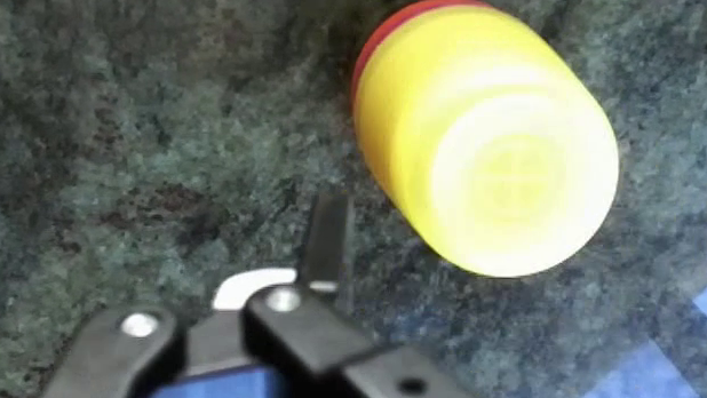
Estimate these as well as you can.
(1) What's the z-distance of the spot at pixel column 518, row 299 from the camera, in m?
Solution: I'd estimate 0.358 m.
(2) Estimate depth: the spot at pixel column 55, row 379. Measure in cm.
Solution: Around 10.4 cm.
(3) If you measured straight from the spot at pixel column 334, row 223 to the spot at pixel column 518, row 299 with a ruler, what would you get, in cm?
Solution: It comes to 22.9 cm.
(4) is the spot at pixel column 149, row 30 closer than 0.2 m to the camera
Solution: No
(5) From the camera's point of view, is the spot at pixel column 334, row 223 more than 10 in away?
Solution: No
